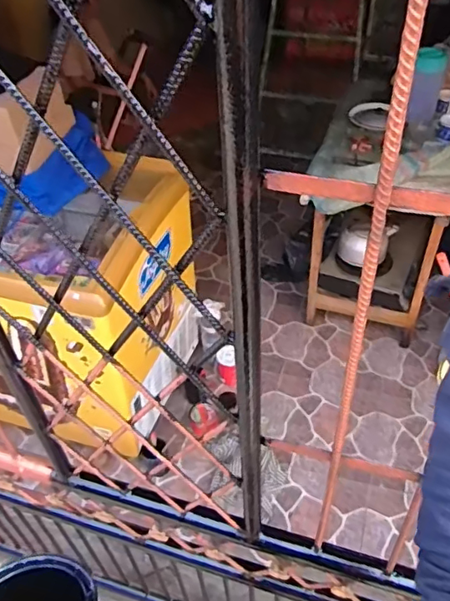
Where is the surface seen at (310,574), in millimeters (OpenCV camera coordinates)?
(165, 532, 991)

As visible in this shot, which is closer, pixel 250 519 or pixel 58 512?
pixel 250 519

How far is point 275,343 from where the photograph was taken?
2.230 meters

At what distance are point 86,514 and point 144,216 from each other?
0.790 meters

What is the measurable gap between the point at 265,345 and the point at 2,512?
1169 mm

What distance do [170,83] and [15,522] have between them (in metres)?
1.432

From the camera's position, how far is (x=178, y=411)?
2064mm

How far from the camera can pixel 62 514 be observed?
123.2cm

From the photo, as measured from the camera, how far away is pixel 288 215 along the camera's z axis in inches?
108.28

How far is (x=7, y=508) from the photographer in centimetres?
145.8

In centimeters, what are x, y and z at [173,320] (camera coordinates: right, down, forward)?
(-17.3, 6.8, 178.6)

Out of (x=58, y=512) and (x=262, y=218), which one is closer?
(x=58, y=512)

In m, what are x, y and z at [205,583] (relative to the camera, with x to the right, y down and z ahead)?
(-0.055, 0.808, 1.463)

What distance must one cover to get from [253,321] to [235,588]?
1173 mm

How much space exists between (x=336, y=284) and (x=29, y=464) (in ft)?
4.582

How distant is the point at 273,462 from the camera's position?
6.291ft

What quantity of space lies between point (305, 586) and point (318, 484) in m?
0.730

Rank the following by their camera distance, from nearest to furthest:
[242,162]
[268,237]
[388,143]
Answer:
[388,143] → [242,162] → [268,237]

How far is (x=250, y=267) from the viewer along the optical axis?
0.521m

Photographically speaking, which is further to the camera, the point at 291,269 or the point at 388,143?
the point at 291,269

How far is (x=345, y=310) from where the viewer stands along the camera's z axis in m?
2.144

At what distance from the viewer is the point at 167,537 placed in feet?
3.537

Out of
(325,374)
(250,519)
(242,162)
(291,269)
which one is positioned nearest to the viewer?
(242,162)
